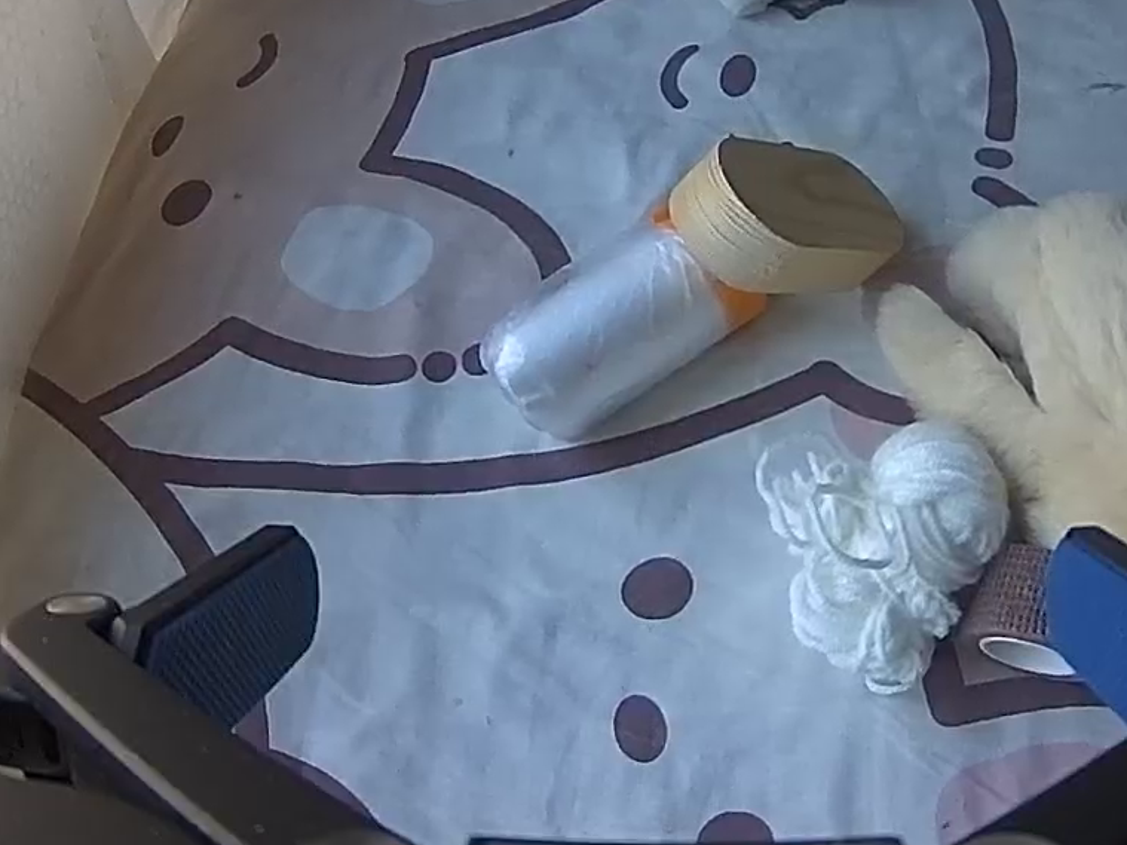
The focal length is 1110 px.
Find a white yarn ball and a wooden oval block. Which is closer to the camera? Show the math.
White yarn ball: at (902, 533), depth ≈ 28.4 cm
Wooden oval block: at (798, 222), depth ≈ 33.1 cm
Compare the depths: 28.4 < 33.1
Closer to the camera: white yarn ball
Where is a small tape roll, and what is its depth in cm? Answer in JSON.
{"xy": [1013, 608], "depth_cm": 27.7}
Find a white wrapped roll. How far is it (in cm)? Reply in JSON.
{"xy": [605, 333], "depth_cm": 33.9}
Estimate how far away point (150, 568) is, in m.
0.341
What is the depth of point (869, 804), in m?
0.283
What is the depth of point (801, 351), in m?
0.371
